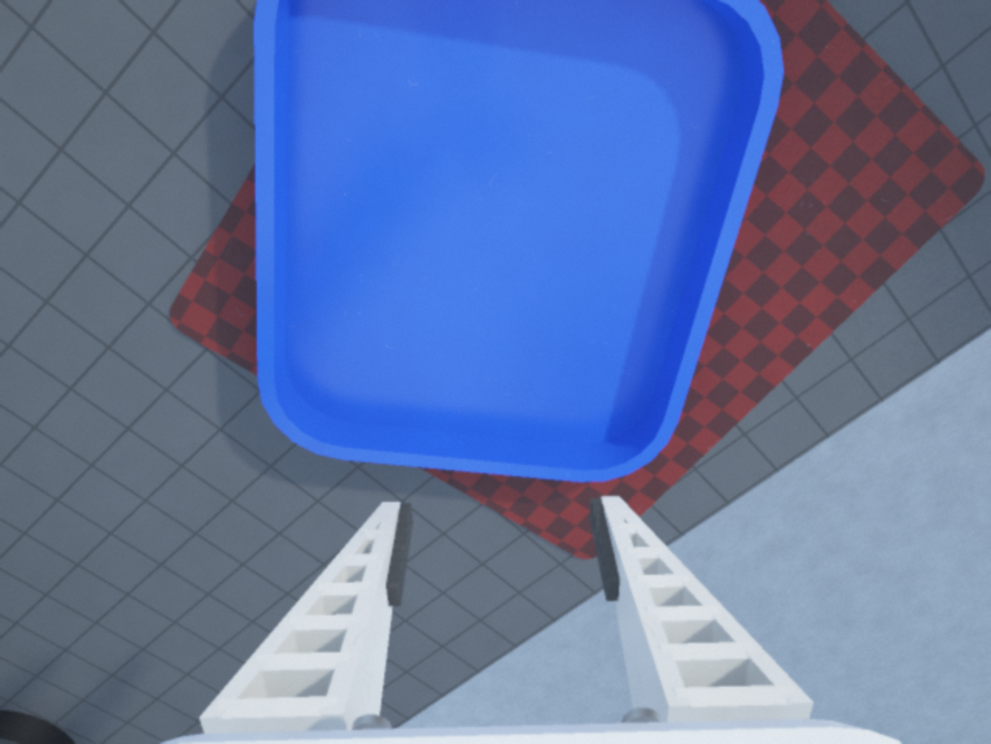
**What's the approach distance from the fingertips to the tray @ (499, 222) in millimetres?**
roughly 185 millimeters

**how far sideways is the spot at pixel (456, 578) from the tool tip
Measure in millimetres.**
left by 23 millimeters

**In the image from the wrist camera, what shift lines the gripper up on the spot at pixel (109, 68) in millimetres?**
left by 154 millimeters, up by 78 millimeters

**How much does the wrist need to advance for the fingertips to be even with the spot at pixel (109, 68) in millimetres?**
roughly 183 millimeters

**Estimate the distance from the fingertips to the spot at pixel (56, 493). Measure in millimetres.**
roughly 326 millimeters

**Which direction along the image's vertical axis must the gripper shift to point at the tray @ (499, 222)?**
up

